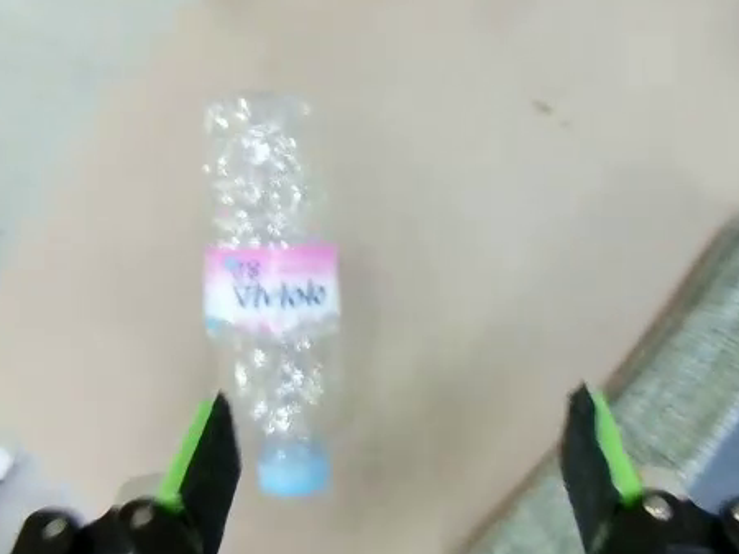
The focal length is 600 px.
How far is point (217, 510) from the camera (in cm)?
11.7
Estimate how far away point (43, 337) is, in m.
0.288
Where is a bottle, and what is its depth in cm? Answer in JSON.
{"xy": [270, 280], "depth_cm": 22.7}
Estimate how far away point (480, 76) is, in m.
0.267
